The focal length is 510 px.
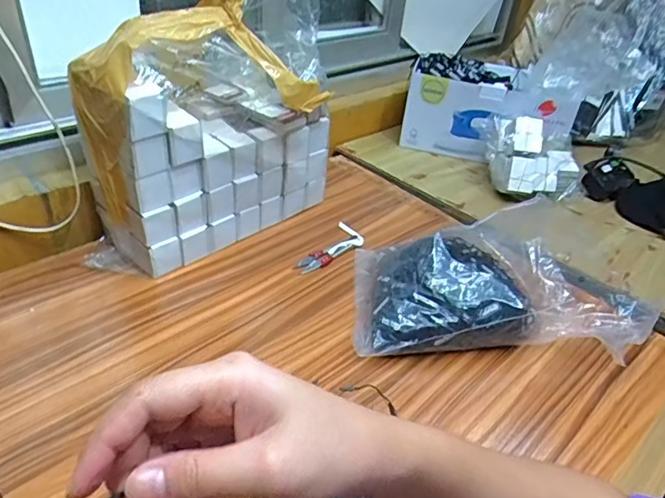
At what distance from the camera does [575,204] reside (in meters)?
0.808

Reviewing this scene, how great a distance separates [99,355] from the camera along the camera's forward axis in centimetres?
49.8

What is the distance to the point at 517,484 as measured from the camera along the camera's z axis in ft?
0.914

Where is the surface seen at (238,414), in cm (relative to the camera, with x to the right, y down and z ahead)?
(-3.8, 6.7, 20.4)

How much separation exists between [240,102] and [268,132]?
67 mm

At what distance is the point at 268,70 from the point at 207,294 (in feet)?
0.834

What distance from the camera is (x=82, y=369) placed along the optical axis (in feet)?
1.586

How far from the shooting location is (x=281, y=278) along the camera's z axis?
2.009 feet

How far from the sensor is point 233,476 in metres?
0.192

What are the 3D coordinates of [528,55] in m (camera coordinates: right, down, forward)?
(0.417, -0.412, 1.080)

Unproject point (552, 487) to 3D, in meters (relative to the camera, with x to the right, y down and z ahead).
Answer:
(0.129, 0.141, 0.300)

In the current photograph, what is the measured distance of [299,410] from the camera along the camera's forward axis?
0.208 meters

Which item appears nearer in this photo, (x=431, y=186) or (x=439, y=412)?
(x=439, y=412)

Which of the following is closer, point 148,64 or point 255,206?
point 148,64

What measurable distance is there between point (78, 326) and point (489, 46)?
1100 mm

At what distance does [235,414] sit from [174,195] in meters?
0.400

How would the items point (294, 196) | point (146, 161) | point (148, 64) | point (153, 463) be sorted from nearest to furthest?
point (153, 463)
point (148, 64)
point (146, 161)
point (294, 196)

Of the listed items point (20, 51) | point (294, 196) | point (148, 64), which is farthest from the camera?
point (294, 196)

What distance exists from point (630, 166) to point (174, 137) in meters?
0.732

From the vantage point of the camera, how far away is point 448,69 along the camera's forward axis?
0.873m

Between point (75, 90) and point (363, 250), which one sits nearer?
point (75, 90)

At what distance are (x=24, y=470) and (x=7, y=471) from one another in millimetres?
12

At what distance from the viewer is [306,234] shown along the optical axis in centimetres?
69.2
